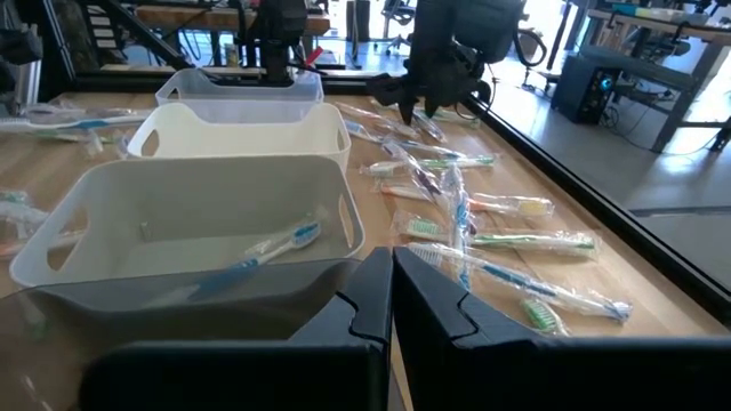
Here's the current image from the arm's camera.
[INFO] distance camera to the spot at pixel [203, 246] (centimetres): 33.5
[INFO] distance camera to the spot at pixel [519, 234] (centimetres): 38.6
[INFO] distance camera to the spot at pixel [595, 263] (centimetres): 35.8
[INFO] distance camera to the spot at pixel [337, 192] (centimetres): 32.1
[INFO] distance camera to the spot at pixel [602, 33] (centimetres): 337.0
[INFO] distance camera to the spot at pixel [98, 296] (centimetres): 19.8
